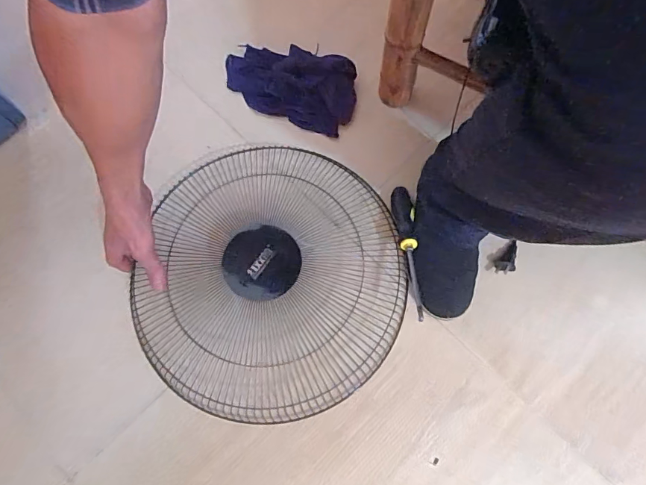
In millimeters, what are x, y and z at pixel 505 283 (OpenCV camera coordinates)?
(263, 60, 604)

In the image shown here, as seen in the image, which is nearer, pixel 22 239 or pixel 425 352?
pixel 425 352

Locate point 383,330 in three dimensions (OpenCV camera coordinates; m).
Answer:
(0.081, 0.117, 0.557)

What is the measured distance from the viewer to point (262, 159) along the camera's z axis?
0.632 meters

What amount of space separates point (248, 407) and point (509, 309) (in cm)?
38.3

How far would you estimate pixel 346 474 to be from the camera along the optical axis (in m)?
0.541

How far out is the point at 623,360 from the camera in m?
0.568

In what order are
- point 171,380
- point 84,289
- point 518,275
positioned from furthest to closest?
1. point 84,289
2. point 518,275
3. point 171,380

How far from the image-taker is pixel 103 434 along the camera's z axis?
0.574m

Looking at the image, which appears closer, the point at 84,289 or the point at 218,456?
the point at 218,456

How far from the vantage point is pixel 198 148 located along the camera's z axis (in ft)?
2.356

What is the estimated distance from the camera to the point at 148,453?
0.565m

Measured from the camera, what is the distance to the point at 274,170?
24.63 inches

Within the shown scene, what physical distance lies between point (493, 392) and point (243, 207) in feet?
1.417

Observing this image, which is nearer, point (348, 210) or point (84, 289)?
point (348, 210)

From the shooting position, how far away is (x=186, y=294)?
56.0 centimetres

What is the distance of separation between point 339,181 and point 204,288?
9.64 inches

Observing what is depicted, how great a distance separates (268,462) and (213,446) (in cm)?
7.8

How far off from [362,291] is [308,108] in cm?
32.2

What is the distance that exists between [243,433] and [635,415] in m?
0.521

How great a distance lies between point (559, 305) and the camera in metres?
0.592

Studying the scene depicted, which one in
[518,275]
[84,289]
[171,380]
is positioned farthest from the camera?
[84,289]

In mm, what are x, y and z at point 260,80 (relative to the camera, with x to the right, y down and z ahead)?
(-104, -271, 703)
